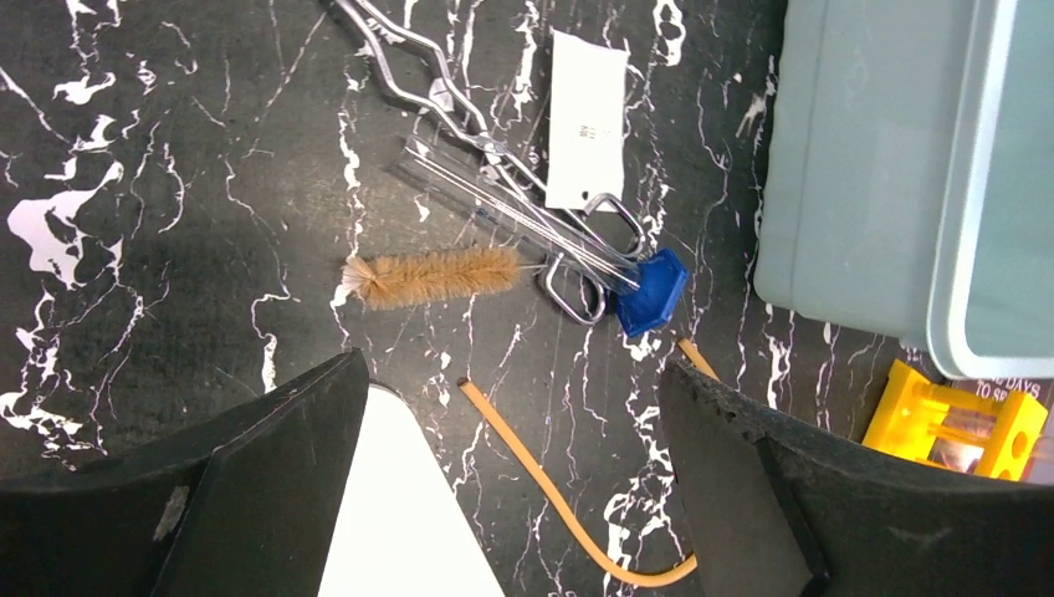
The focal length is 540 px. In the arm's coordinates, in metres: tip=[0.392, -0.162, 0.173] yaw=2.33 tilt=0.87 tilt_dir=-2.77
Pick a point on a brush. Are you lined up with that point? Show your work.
Brush: at (404, 280)
Where the gripper would land if lowered straight down: (395, 313)
Gap right in the picture ≈ 0.001 m
Gap up in the picture ≈ 0.018 m
Picture right, in the arm's axes = (cos(yaw), sin(yaw)) = (cos(2.33), sin(2.33)) = (-0.688, 0.725)
Picture up, in the arm's axes = (-sin(yaw), cos(yaw)) = (-0.725, -0.688)
Move = gap right × picture right + gap up × picture up = 0.001 × (-0.688, 0.725) + 0.018 × (-0.725, -0.688) = (-0.014, -0.012) m
Goal = tip + move = (0.392, -0.162) + (-0.014, -0.012) = (0.378, -0.174) m
Distance to move = √((-0.014)² + (-0.012)²) = 0.018 m
Lined up (within 0.02 m)? 0.018 < 0.02, so yes
